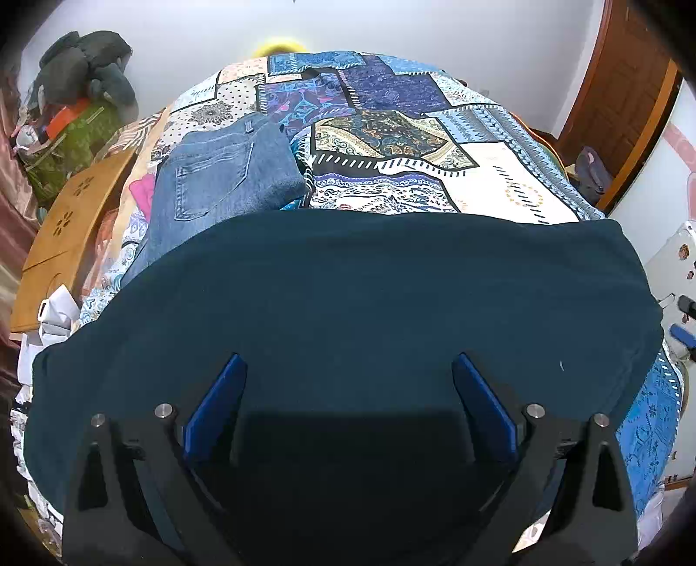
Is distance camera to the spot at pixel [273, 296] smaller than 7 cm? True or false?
False
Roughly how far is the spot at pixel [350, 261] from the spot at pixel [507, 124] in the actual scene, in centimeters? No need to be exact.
The distance separating the spot at pixel [350, 261] and the spot at pixel [507, 124] is roughly 49 cm.
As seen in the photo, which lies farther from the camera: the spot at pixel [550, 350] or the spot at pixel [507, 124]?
Of the spot at pixel [550, 350] and the spot at pixel [507, 124], the camera is farther from the spot at pixel [507, 124].
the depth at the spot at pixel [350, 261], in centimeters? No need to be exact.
The spot at pixel [350, 261] has a depth from the camera of 16 cm.
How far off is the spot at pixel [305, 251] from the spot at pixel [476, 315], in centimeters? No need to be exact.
The distance from the spot at pixel [476, 315] to the spot at pixel [305, 251] is 11 cm.
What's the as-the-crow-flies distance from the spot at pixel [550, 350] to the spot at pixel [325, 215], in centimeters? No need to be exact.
The straight-line distance between the spot at pixel [550, 350] and the spot at pixel [325, 215] is 18 cm.
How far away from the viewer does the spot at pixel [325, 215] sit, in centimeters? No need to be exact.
From the viewpoint of this photo, the spot at pixel [325, 215] is 19 cm away.
